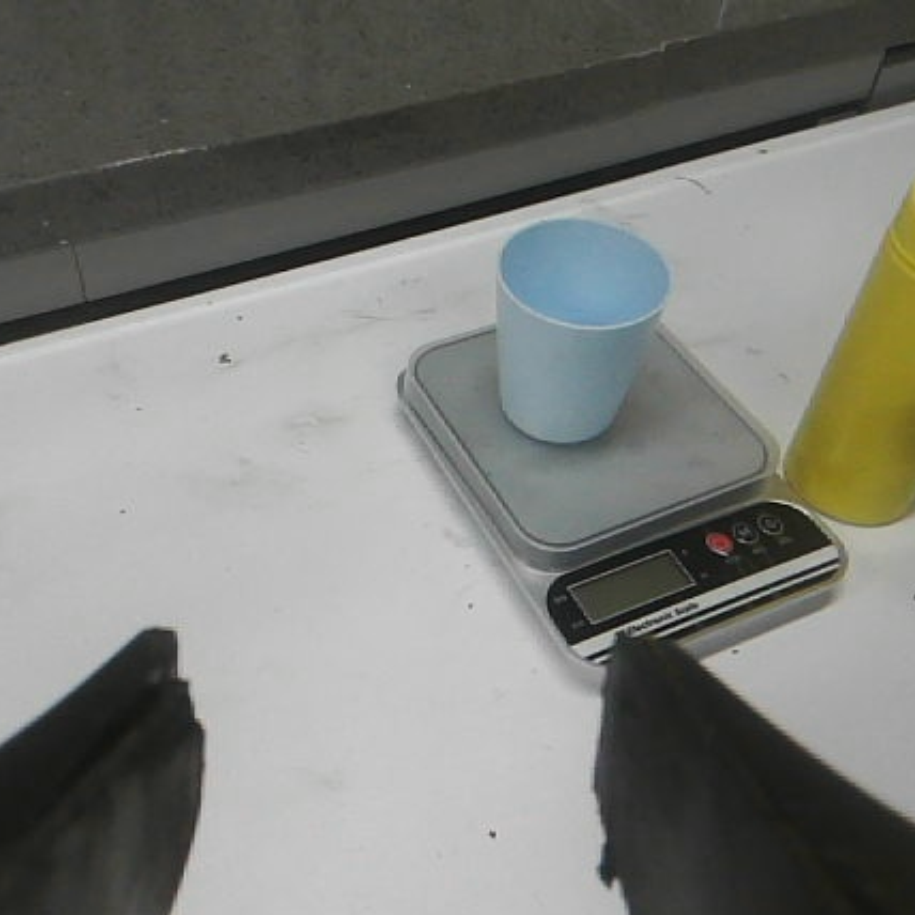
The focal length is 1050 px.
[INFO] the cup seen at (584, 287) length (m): 0.099
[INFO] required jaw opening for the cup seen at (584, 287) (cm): 6.7
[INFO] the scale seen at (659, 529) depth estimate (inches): 18.7
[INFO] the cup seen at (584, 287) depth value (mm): 481
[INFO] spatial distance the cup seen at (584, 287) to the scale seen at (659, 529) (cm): 11.5
